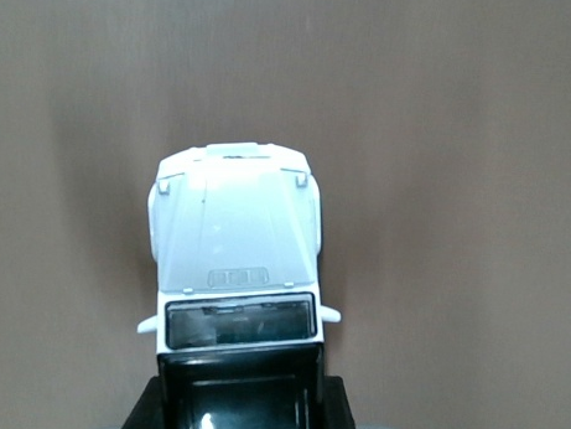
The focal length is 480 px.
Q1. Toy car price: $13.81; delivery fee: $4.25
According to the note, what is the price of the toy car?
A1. $13.81

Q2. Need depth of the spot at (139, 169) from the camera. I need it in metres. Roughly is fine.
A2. about 0.16 metres

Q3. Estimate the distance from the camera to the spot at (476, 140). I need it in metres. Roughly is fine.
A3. about 0.17 metres

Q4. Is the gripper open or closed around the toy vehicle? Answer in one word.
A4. Open

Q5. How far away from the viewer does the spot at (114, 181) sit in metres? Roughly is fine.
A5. about 0.16 metres

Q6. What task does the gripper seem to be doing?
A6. It seems to be picking up or placing a toy car on a brown surface.

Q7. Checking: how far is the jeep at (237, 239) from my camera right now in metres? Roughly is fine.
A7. about 0.14 metres

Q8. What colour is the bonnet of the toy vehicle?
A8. White

